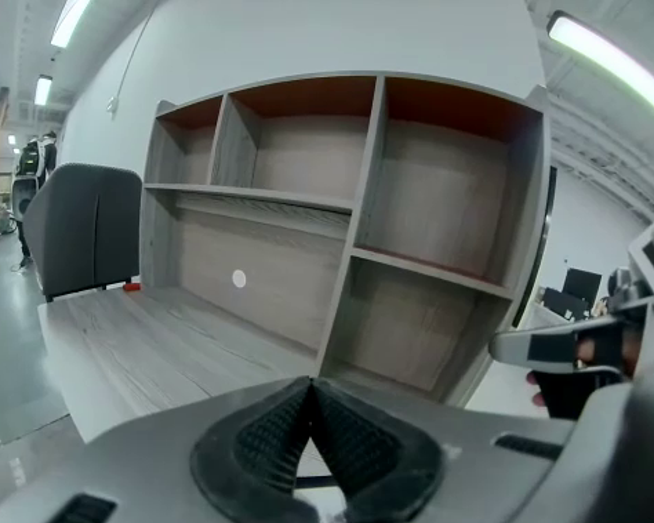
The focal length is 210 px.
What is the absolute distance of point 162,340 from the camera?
0.360 meters

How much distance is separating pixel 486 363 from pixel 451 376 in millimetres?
118

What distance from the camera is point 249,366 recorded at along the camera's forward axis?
1.229 feet

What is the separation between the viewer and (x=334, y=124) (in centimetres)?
42.0

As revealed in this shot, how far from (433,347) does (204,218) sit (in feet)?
2.266

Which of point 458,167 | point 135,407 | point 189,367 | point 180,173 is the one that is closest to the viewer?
point 135,407

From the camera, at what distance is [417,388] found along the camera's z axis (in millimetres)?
417

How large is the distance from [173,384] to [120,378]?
9.9 cm

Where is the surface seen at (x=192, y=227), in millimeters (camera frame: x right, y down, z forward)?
(-423, -116, 582)

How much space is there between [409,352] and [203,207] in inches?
26.09

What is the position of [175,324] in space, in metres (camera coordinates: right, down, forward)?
(-0.375, 0.156, 0.428)

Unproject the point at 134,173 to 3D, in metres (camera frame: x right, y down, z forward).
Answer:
(-0.620, -0.306, 0.497)

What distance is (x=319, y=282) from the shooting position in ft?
1.550

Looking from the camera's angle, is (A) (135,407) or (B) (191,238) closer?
(A) (135,407)

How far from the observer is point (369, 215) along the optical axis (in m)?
0.382

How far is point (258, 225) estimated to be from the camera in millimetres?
505

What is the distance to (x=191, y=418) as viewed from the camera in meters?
0.051

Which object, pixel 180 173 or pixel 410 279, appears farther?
pixel 180 173

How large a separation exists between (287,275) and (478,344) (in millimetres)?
416

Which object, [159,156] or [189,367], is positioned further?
[159,156]

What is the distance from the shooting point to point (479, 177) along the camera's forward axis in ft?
1.136

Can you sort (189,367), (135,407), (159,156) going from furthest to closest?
(159,156) → (189,367) → (135,407)

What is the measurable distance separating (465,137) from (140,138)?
121.8 centimetres
